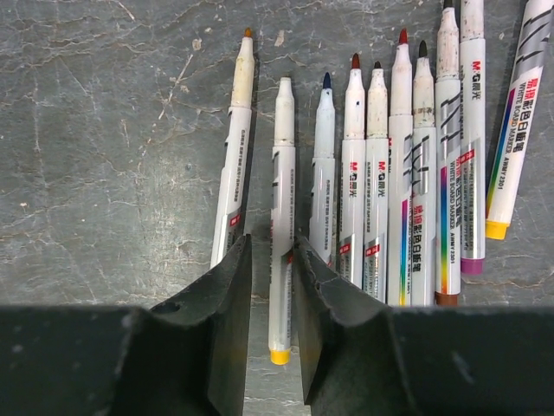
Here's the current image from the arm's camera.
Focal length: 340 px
[request] How much more must the gripper move forward for its fingers to be level with the white pen barrel at (377, 145) (millimetres)?
[reply] About 30 mm along the axis.
[request] For this image, determine the depth of the magenta cap at (472, 266). [millimetres]
[reply] It's 148 mm away.
[request] how far sideways is the magenta cap at (472, 266) from the tool tip
[millimetres]
[reply] From here, 88 mm to the right.
[request] The white pen barrel at (377, 145) on the left side of the tool? Yes or no?
[reply] no
